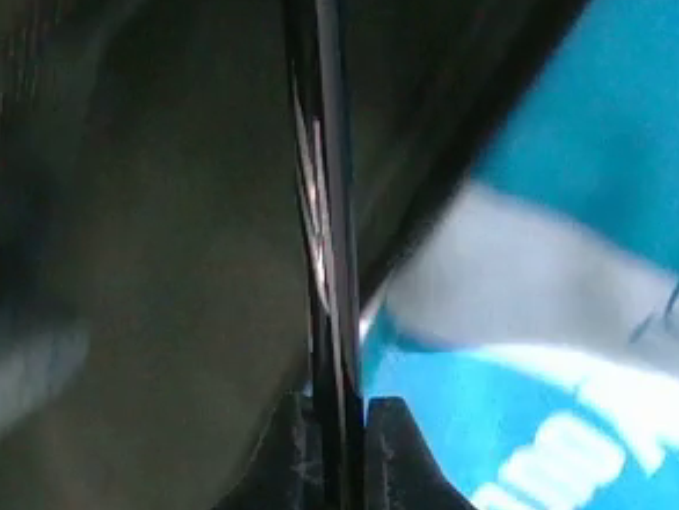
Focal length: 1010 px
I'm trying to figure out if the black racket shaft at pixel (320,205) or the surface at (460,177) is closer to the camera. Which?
black racket shaft at pixel (320,205)
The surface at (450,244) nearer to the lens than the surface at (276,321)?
yes
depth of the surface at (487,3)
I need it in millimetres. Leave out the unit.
137
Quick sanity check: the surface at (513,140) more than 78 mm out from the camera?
yes
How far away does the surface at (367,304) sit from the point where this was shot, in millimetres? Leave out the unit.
167
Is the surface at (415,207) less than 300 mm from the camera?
yes
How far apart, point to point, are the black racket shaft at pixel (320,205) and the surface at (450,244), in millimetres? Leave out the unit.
40
